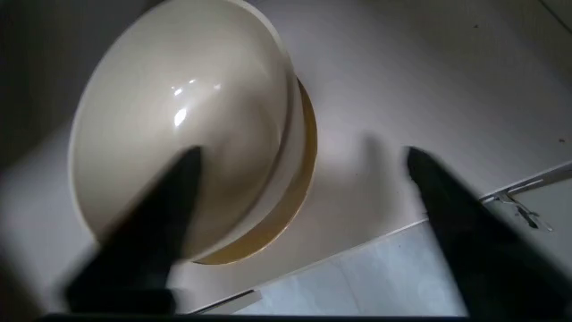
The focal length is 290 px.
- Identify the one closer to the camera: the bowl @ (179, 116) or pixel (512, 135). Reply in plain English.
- Pixel (512, 135) is nearer the lens.
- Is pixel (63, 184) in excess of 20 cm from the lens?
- yes
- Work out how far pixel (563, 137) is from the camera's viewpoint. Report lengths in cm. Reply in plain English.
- I'd say 13.5 cm.
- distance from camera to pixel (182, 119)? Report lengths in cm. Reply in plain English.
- About 18.5 cm.
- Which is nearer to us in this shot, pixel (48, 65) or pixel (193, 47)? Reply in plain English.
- That's pixel (193, 47).
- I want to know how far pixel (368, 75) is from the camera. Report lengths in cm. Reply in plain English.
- It's about 18.6 cm away.
